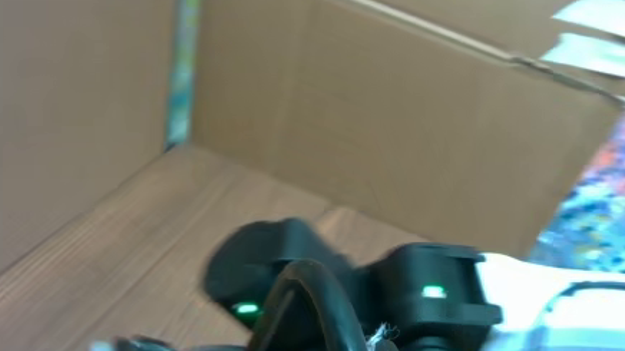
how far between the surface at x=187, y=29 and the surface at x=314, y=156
36.2 cm
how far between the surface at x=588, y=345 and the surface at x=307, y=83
76.0 cm
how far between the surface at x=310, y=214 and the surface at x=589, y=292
76.1 cm
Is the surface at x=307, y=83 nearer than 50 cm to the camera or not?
no
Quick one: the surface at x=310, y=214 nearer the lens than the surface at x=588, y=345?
no
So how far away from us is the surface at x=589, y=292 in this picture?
29.7 cm
